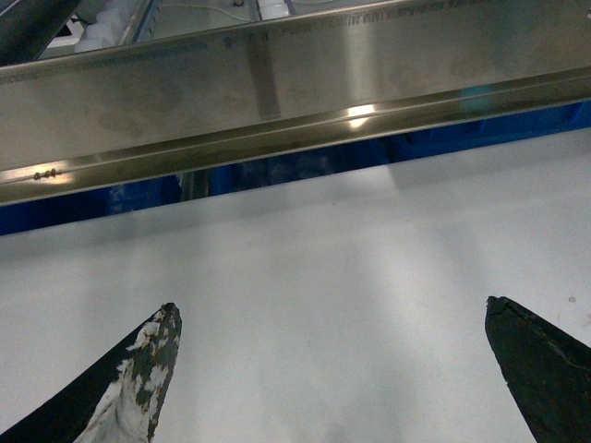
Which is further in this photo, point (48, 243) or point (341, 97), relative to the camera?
point (48, 243)

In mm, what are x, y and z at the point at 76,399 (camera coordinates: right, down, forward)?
(-41, 30, 66)

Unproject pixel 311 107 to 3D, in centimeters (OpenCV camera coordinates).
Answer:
(0.5, -8.8, 27.1)

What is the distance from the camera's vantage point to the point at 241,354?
291 mm

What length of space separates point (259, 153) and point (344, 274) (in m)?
0.125

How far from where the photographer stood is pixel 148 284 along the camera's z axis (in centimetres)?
32.9

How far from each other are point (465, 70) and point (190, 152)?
0.687 ft

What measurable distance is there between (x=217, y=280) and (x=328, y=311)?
0.330 ft

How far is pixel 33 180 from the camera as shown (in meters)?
0.278

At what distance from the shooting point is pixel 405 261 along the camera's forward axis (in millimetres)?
326

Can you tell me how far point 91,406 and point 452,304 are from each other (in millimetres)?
287

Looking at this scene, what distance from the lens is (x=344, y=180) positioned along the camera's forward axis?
1.239 feet

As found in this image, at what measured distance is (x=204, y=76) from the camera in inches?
9.27

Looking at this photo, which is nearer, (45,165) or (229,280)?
(45,165)

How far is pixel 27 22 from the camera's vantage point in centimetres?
34.5

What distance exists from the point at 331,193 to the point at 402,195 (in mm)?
69

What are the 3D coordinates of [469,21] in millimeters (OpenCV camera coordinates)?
(106, -134, 239)

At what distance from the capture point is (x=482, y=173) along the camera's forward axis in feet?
1.223

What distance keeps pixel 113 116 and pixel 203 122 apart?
0.058 metres

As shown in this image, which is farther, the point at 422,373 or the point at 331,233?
the point at 331,233

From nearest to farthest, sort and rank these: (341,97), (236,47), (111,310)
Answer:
(236,47), (341,97), (111,310)

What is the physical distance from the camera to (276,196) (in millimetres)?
373

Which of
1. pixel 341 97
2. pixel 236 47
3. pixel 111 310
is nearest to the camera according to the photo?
pixel 236 47
